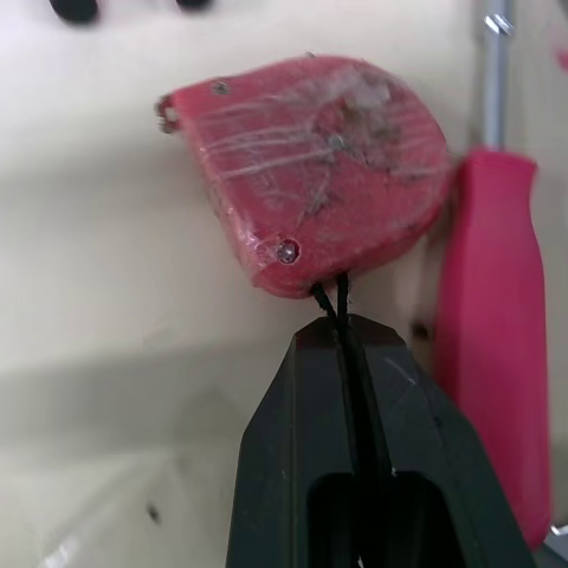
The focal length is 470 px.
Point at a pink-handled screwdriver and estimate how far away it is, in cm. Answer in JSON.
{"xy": [490, 334], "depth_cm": 9.3}
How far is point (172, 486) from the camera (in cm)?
8.8
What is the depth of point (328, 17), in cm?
13.7
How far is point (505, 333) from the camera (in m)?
0.09
